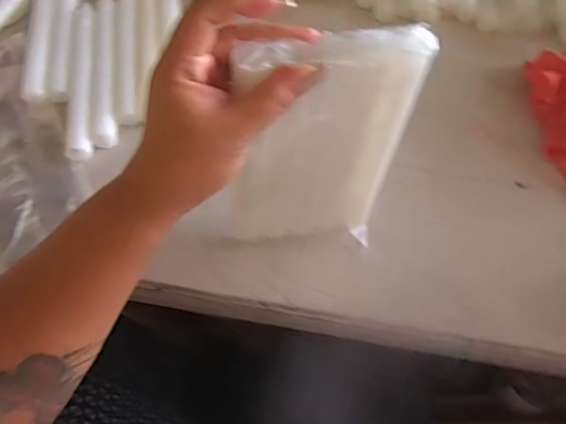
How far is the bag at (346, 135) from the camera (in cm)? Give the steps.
Edges: (363, 29), (364, 245)
True size: about 14.8 cm
Size in the image = sqrt((364 - 363)^2 + (245 - 29)^2) = 216 px
Focal length: about 530 px
Distance from the camera = focal length * true size / size in the image = 530 * 14.8 / 216 = 36.3 cm
